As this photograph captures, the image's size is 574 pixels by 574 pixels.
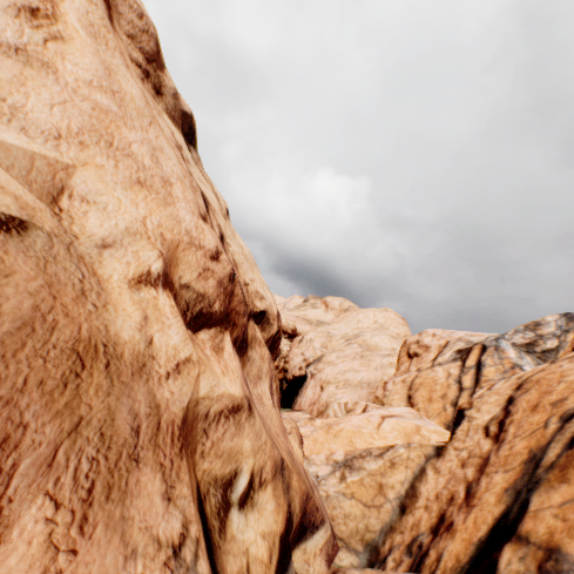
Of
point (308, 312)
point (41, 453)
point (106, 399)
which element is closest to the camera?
point (41, 453)

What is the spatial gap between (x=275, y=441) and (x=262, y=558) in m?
1.49

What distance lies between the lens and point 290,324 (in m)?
46.2

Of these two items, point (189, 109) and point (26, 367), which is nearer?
point (26, 367)

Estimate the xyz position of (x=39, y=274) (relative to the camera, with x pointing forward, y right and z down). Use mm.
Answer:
(2519, -1726, -83)

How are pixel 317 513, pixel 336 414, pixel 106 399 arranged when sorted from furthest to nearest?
pixel 336 414 → pixel 317 513 → pixel 106 399

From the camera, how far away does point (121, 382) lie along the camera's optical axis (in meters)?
2.92

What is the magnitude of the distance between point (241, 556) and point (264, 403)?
127 inches

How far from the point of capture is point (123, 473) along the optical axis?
103 inches

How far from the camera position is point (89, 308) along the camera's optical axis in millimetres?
2965

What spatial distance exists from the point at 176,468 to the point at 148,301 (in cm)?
166

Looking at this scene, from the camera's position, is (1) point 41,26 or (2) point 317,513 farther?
(2) point 317,513

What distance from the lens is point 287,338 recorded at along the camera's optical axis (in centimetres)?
4636

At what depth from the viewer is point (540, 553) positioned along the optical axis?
7.47 metres

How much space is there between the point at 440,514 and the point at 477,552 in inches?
138

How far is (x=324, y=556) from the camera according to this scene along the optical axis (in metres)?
6.16

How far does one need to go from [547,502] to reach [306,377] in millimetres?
31380

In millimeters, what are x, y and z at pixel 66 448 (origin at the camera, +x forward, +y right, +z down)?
(2267, -1424, 1048)

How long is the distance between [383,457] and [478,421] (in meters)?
4.18

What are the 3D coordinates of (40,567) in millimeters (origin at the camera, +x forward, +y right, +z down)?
(1913, -1380, 1573)

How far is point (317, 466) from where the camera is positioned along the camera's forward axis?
1754 centimetres

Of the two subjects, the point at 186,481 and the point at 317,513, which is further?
the point at 317,513

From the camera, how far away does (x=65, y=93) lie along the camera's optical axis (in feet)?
13.3
